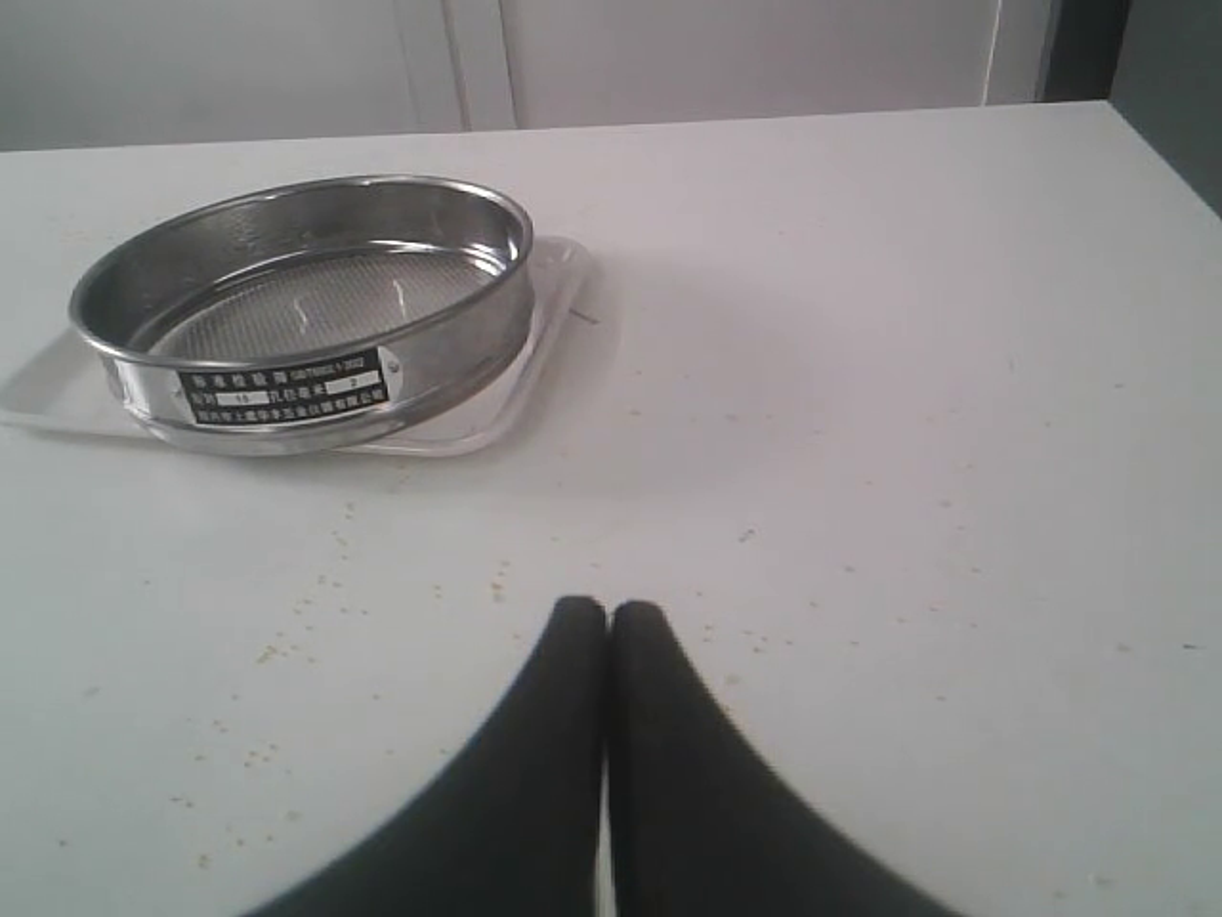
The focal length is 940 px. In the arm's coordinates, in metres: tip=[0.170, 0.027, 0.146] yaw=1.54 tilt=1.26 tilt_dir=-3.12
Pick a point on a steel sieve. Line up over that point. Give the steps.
Steel sieve: at (287, 373)
Where the gripper would land: below the picture
Error right in the picture ≈ -0.139 m
Error up in the picture ≈ 0.226 m
Picture right, in the arm's axes = (cos(yaw), sin(yaw)) = (cos(1.54), sin(1.54)) = (0.031, 1.000)
Picture up, in the arm's axes = (-sin(yaw), cos(yaw)) = (-1.000, 0.031)
Move = error right × picture right + error up × picture up = -0.139 × (0.031, 1.000) + 0.226 × (-1.000, 0.031) = (-0.230, -0.132) m
New position = tip + move = (0.170, 0.027) + (-0.230, -0.132) = (-0.060, -0.105) m
Length of the move = √((-0.230)² + (-0.132)²) = 0.265 m
Lined up before the move (within 0.02 m)? 0.265 ≥ 0.02, so no
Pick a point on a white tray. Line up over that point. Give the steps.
White tray: at (543, 316)
Where the gripper would land: below the picture
Error right in the picture ≈ -0.052 m
Error up in the picture ≈ 0.332 m
Picture right, in the arm's axes = (cos(yaw), sin(yaw)) = (cos(1.54), sin(1.54)) = (0.031, 1.000)
Picture up, in the arm's axes = (-sin(yaw), cos(yaw)) = (-1.000, 0.031)
Move = error right × picture right + error up × picture up = -0.052 × (0.031, 1.000) + 0.332 × (-1.000, 0.031) = (-0.334, -0.042) m
New position = tip + move = (0.170, 0.027) + (-0.334, -0.042) = (-0.164, -0.015) m
Length of the move = √((-0.334)² + (-0.042)²) = 0.337 m
Lined up before the move (within 0.02 m)? 0.337 ≥ 0.02, so no
